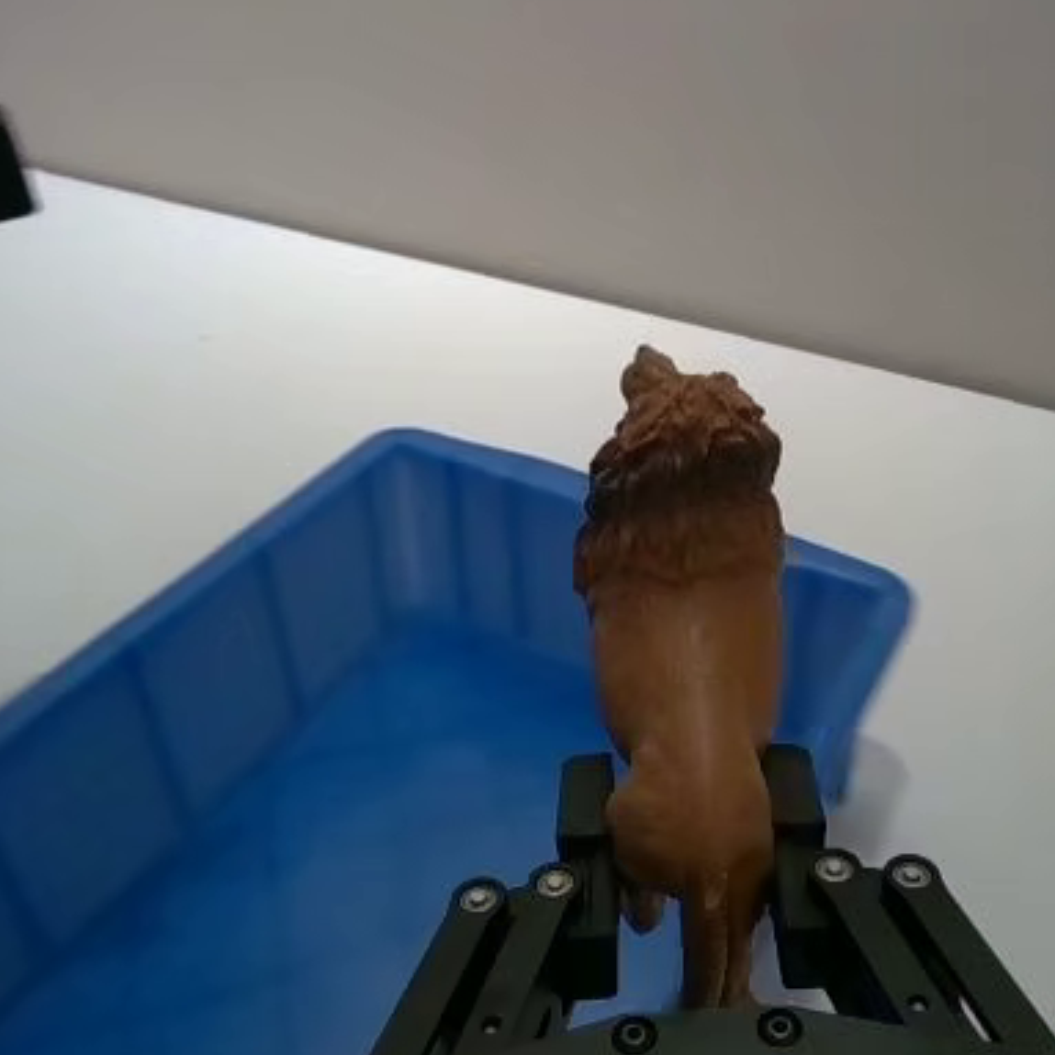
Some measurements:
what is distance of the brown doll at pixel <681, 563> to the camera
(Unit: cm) 16.3 centimeters.
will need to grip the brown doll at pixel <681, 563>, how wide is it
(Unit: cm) 2.8 centimeters.
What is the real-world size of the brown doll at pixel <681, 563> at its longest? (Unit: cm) 7.9 centimeters.
